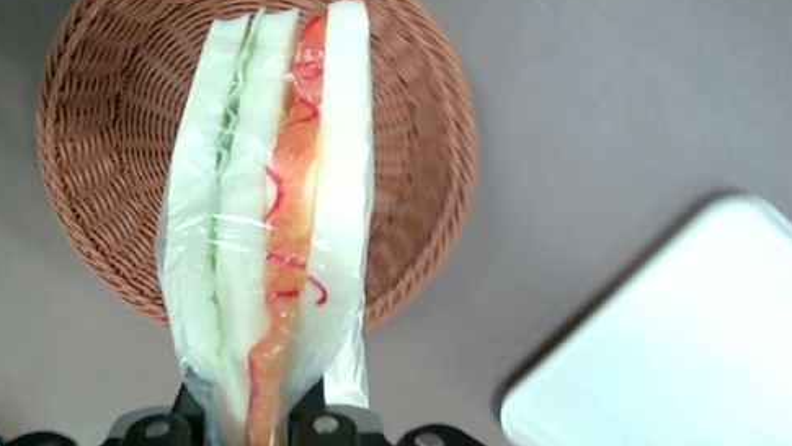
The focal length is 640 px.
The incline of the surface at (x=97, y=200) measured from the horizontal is 57°.
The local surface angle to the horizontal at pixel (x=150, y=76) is 2°.
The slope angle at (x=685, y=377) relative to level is 1°.
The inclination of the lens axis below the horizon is 68°.
